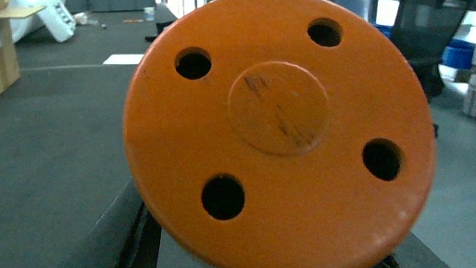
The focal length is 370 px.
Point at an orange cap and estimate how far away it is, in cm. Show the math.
Location: (279, 136)
Edges: (215, 265), (344, 8)
Size in the image = √((344 - 215)² + (265 - 8)²) = 288 px
True size ≈ 5.5 cm
Depth = focal length × true size / size in the image = 370 × 5.5 / 288 = 7.1 cm
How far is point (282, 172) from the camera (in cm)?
7.2
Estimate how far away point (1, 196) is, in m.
0.653
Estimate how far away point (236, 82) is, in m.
0.074
